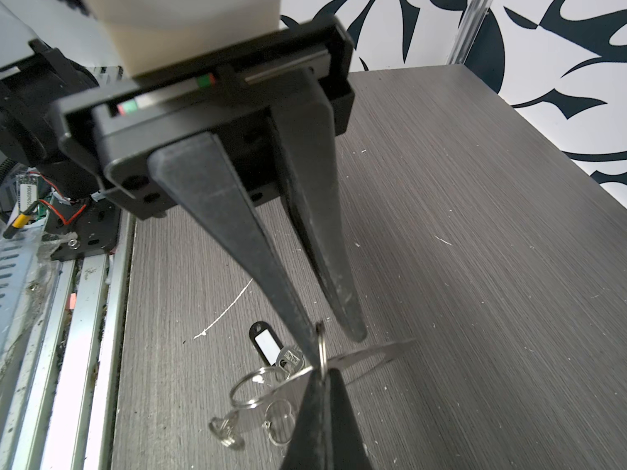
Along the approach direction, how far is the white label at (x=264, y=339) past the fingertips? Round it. Still 14 centimeters.
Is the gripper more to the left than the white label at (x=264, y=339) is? No
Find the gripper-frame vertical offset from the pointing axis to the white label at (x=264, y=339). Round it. Shift 13 centimeters down.
